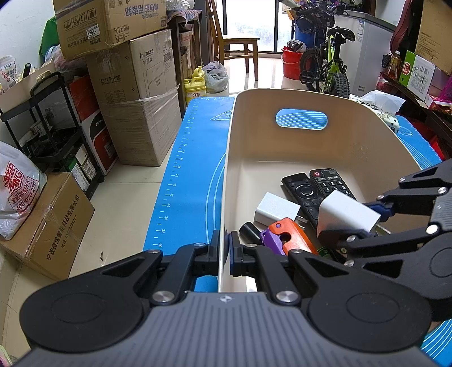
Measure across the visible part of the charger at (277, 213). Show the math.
True size ≈ 4.4 cm
Edge pixels: (258, 205), (293, 220)
Apparent size = √((293 − 258)² + (220 − 205)²) = 38 px
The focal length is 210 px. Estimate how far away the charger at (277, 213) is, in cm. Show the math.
Distance = focal length × true size / apparent size = 210 × 4.4 / 38 = 24.3 cm
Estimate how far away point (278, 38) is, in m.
2.445
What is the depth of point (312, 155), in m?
0.321
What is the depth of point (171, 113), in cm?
105.2
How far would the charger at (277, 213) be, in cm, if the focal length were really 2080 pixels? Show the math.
Distance = focal length × true size / apparent size = 2080 × 4.4 / 38 = 240.8 cm
